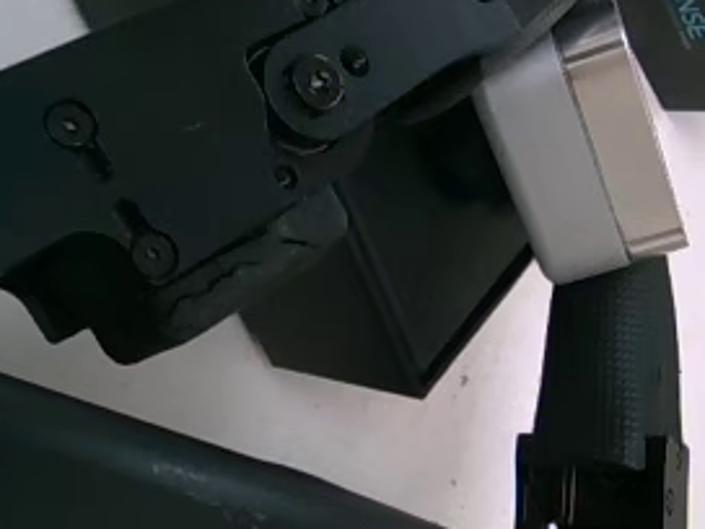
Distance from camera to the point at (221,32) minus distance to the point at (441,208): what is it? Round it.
Estimated -8 cm.
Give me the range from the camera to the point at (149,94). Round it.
8 cm or so.
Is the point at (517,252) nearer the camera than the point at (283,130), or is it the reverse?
the point at (283,130)
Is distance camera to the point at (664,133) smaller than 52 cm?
Yes
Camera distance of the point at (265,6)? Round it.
I'd estimate 9 cm.
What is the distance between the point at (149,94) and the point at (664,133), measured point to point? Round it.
25 cm or so.
